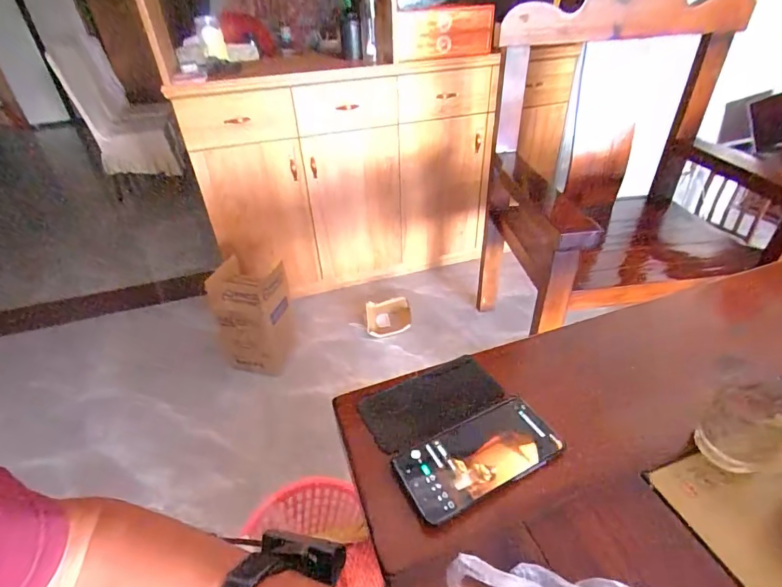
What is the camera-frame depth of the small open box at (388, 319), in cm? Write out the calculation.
Edge pixels: (365, 317), (411, 317)
Actual span across the view: about 18.6 cm
Apparent span = 411 - 365 = 46 px
Focal length: about 410 px
Distance = focal length * actual span / apparent span = 410 * 18.6 / 46 = 165.8 cm
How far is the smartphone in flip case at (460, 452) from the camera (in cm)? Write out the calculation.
Edge pixels: (405, 492), (538, 415)
Actual span across the view: about 16.3 cm
Apparent span = sqrt((538 - 405)^2 + (492 - 415)^2) = 154 px
Distance = focal length * actual span / apparent span = 410 * 16.3 / 154 = 43.4 cm
